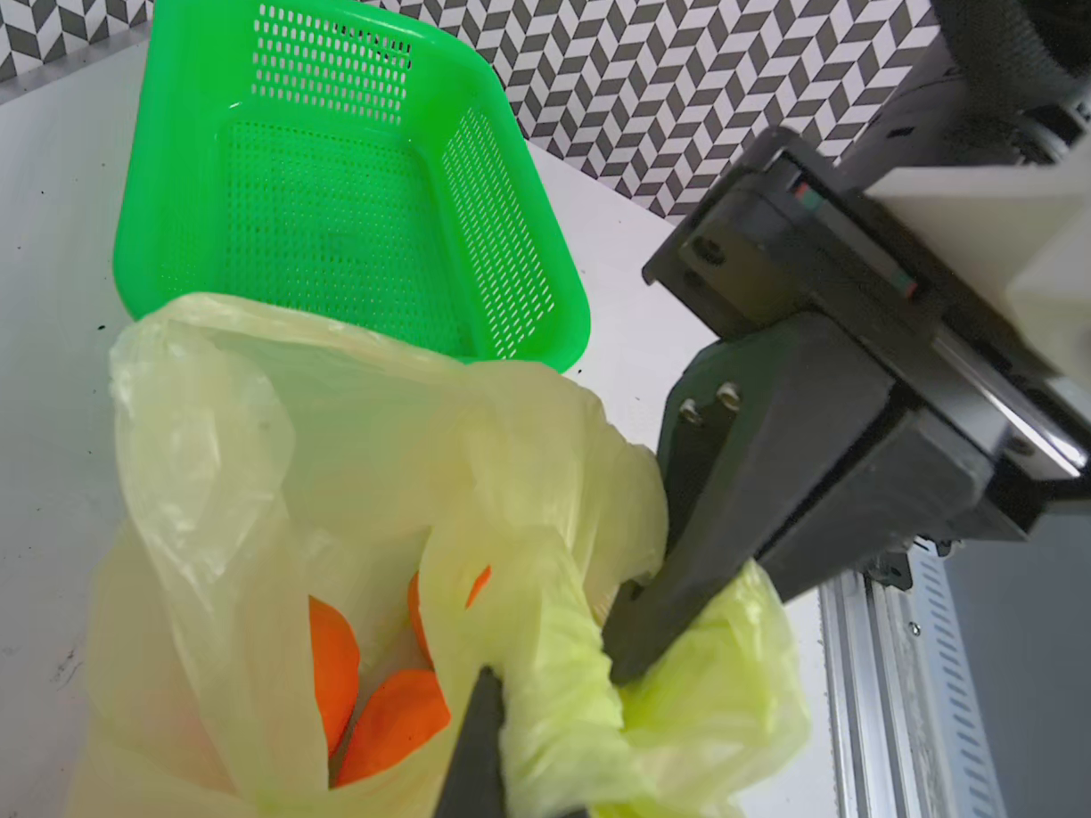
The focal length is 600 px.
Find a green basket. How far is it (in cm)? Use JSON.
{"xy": [335, 184], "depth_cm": 50.6}
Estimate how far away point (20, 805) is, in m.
0.235
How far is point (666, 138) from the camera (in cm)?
69.1
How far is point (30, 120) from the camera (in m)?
0.438
